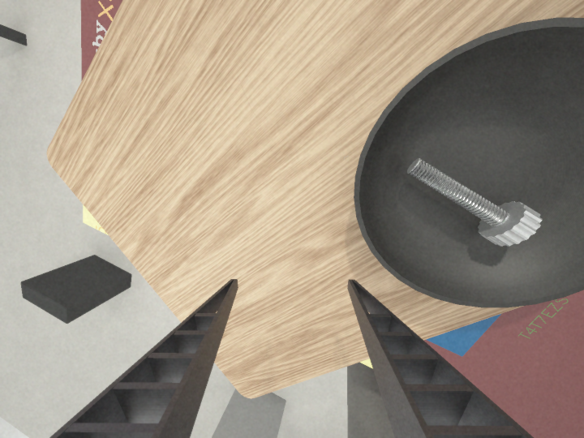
Distance of the bolt near 499,220 from the lens? Answer in a sentence. It's roughly 111 mm from the lens.
Quick one: depth of the bowl near 494,147? Answer in a sentence. Its depth is about 117 mm.
How far off is the spot at 506,362 from whoever took this picture? Tell me briefly. 151 mm, roughly.
Is the spot at 576,169 nearer to the camera than the spot at 288,427, or the other way round? Tell me briefly. Should be the spot at 576,169.
Would you say the spot at 166,289 lies more than 500 mm from where the camera is? Write 1 for yes and 0 for no. 0
Please report the distance between the lens and the spot at 215,246. Tell me briefly. Roughly 188 mm.
